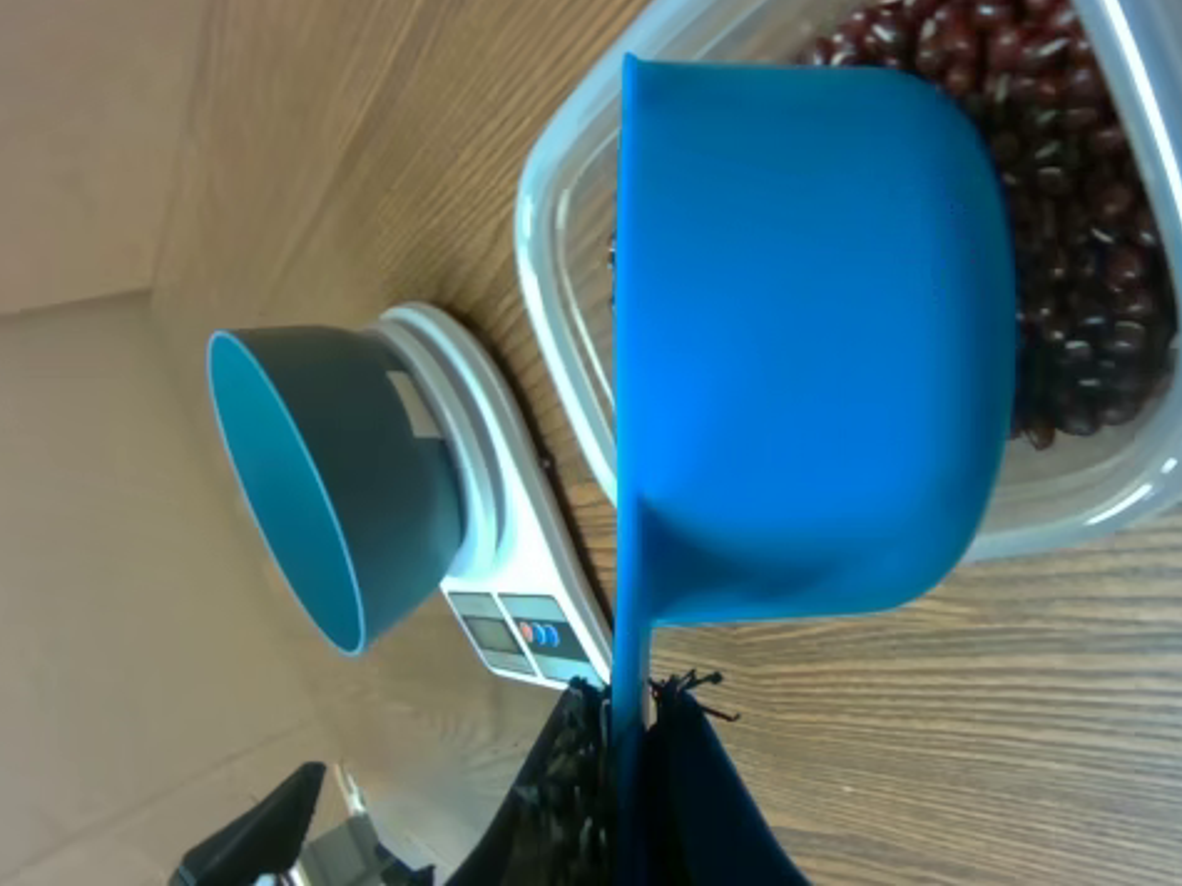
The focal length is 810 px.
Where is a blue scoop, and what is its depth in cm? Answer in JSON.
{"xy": [814, 275], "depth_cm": 9.0}
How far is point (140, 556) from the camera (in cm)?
101.9
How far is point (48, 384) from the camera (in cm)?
98.3
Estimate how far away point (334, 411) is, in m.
0.33
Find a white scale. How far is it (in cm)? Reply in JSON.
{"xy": [516, 586], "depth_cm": 41.5}
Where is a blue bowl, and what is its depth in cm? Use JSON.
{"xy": [349, 486], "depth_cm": 32.6}
